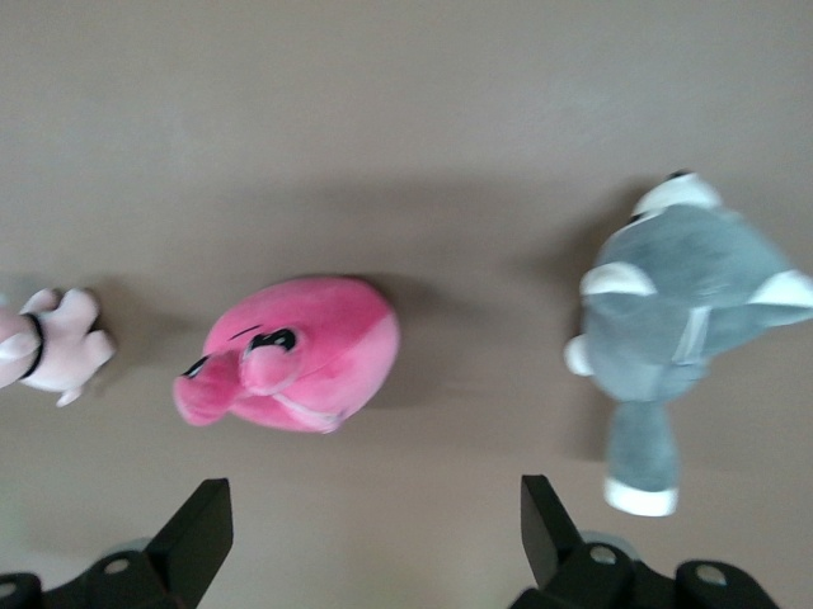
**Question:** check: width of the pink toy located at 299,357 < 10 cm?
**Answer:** no

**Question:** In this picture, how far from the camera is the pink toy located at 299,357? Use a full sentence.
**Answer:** From where the picture was taken, the pink toy located at 299,357 is about 37.3 cm away.

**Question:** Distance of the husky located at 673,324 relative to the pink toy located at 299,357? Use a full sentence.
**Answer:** Measured in 3D, the distance from the pink toy located at 299,357 to the husky located at 673,324 is 26.5 cm.

